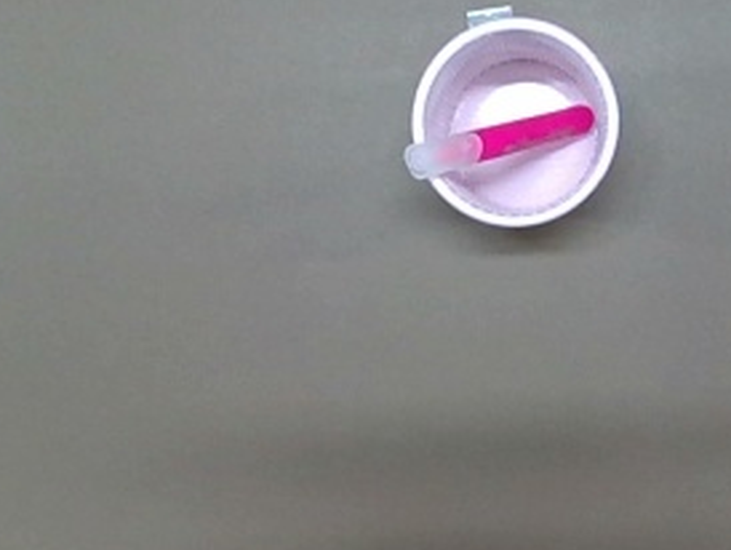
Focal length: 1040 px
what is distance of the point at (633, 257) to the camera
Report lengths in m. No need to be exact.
0.53 m
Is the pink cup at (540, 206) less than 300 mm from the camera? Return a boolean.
false
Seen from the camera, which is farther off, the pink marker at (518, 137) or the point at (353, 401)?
the point at (353, 401)
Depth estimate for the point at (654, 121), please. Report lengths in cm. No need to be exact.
53 cm
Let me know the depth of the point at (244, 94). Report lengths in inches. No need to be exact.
22 in
